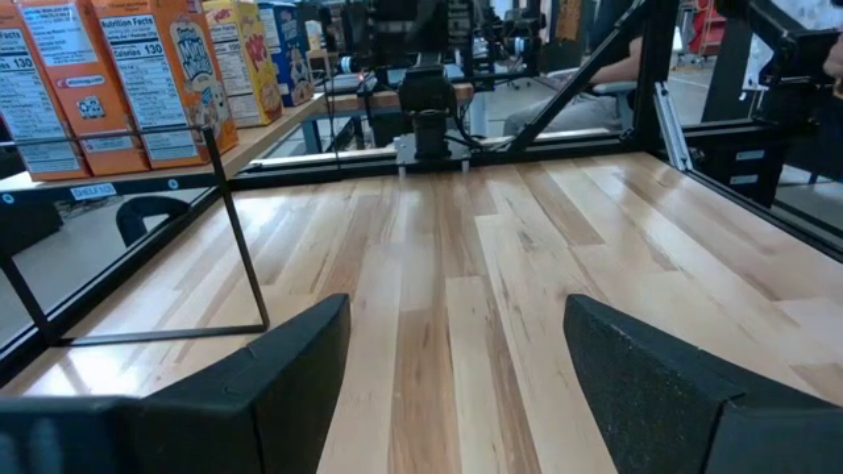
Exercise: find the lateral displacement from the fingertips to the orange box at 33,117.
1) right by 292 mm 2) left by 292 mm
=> 2)
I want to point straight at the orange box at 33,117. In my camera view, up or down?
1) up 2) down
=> 1)
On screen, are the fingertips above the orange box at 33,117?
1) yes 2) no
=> 2)
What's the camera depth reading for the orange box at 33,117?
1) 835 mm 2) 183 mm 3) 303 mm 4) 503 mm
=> 3)
